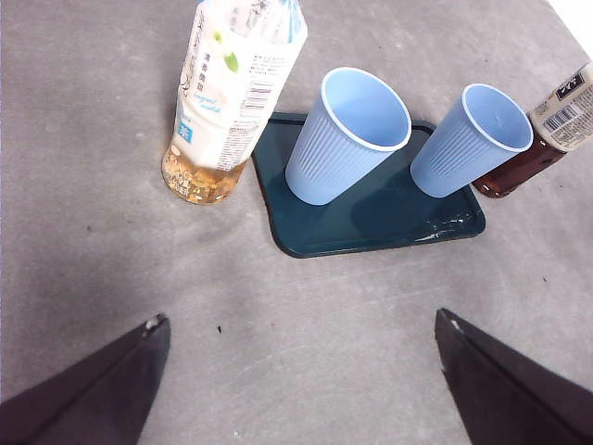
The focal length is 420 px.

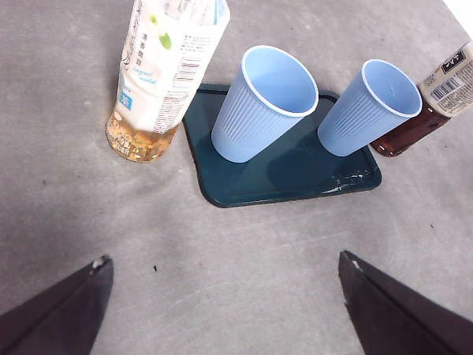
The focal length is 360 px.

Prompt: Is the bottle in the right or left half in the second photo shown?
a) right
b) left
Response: a) right

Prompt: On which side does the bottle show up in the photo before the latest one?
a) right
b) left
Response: a) right

